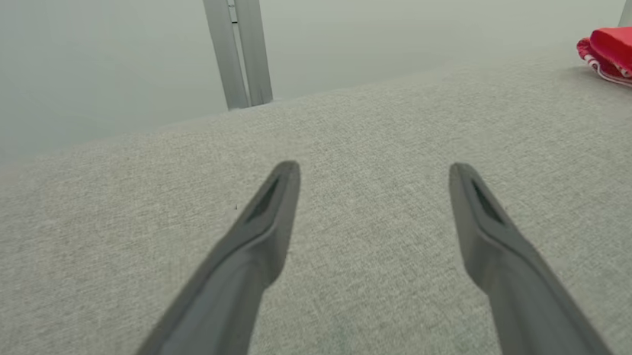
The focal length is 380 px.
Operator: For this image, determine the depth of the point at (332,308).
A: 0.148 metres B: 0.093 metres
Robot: A: 0.148 metres
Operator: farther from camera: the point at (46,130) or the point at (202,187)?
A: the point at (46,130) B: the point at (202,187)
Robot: A: the point at (46,130)
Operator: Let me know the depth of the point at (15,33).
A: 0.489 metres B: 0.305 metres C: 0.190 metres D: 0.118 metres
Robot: A: 0.489 metres
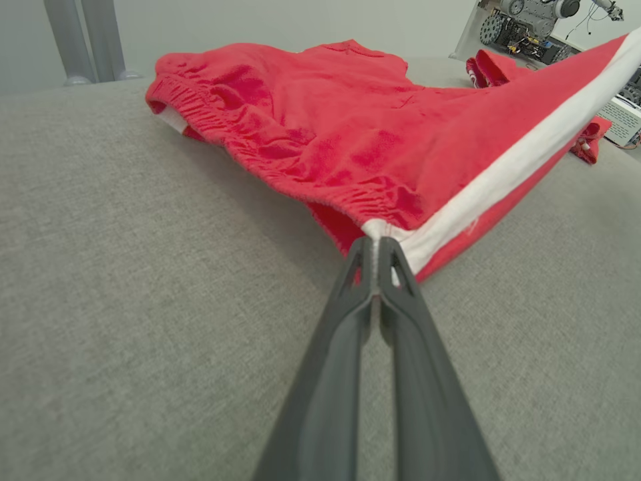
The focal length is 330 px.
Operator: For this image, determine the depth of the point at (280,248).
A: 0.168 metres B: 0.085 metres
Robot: A: 0.168 metres
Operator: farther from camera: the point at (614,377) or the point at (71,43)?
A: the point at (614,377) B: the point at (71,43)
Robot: B: the point at (71,43)
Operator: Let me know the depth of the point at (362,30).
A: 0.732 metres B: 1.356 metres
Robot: A: 0.732 metres
